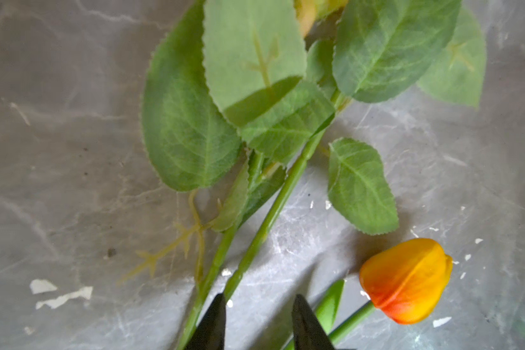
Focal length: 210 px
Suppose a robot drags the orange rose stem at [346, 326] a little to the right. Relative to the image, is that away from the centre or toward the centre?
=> away from the centre
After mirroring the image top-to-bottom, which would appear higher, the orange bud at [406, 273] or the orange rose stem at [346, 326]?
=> the orange rose stem
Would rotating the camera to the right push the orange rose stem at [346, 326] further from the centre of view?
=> no
